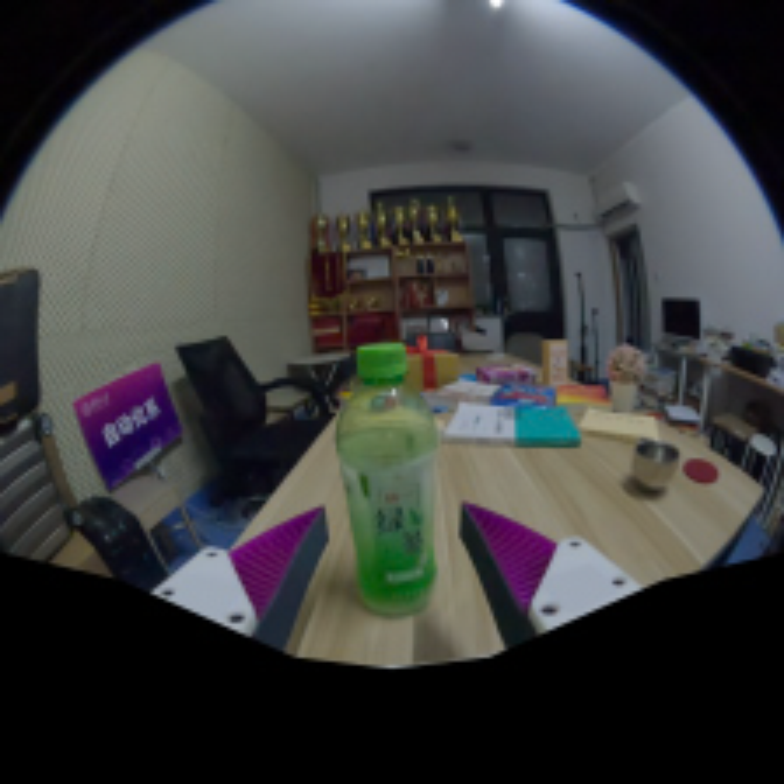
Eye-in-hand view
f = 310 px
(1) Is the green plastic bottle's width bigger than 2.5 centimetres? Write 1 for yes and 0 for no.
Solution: 1
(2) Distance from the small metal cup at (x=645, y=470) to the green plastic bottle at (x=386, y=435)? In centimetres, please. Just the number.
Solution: 36
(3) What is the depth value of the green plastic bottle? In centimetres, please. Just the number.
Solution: 16
